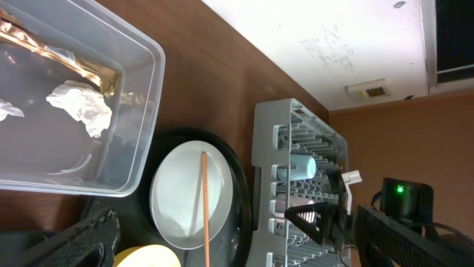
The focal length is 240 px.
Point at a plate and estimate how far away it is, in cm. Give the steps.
Position in the image: (176, 184)
Endpoints: (191, 141), (191, 248)
Size in pixels = 248 − 141 = 107 px
Real size ≈ 18.7 cm
Distance from the camera = focal length × real size / size in pixels = 240 × 18.7 / 107 = 41.9 cm
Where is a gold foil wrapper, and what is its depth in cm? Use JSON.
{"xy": [104, 76], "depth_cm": 31.5}
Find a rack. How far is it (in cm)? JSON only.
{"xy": [277, 132], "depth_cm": 58.4}
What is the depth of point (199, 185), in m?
0.459
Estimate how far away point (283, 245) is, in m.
0.503
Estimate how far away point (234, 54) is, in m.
0.595
